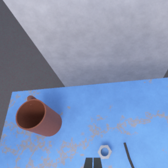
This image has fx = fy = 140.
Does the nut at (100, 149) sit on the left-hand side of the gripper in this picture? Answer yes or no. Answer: No
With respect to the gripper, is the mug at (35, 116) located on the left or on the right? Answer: left
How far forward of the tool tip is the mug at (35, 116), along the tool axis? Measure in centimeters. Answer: Estimated 29.6 centimeters.
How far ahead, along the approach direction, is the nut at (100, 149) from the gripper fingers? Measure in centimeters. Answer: 24.8 centimeters along the approach axis.
